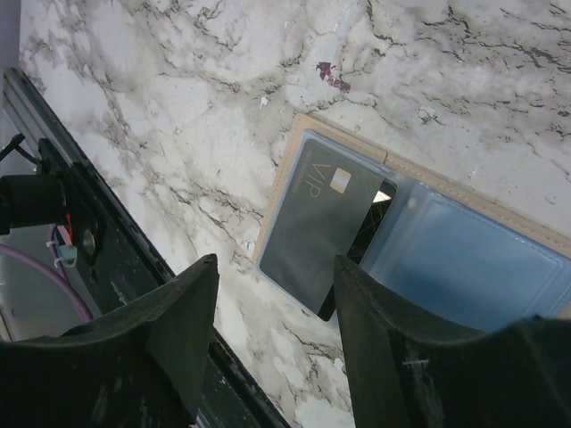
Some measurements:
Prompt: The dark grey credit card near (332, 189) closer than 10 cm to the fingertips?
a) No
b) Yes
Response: b

